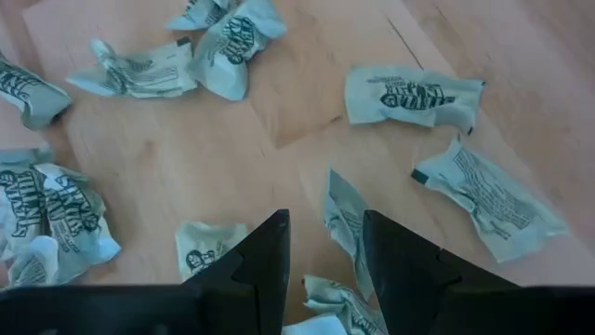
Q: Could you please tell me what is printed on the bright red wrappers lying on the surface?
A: The wrappers are pale green, not red.
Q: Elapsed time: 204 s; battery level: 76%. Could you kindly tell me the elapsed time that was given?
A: 204 s
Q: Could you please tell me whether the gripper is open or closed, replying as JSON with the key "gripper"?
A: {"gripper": "open"}
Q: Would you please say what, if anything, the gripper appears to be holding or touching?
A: The gripper does not appear to be firmly holding anything, though a pale wrapper lies between and partly behind its fingers.
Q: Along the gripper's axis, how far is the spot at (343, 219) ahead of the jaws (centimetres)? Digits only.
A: 0.9
